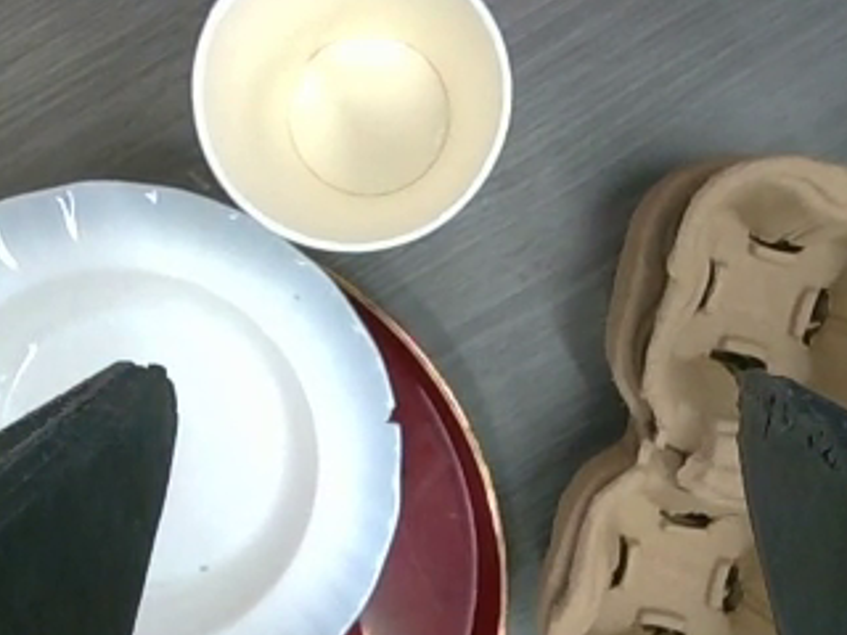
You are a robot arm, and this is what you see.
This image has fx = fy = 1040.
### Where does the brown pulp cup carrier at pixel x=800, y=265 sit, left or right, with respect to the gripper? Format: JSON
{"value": "right"}

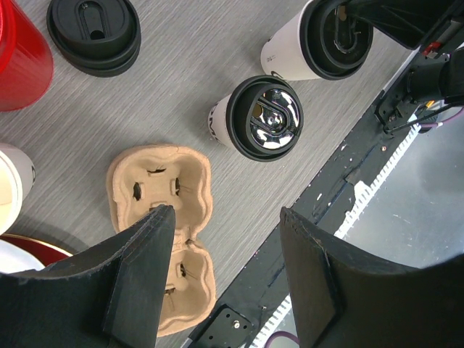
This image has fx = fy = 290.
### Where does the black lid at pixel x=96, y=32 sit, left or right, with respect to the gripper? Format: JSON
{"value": "left"}

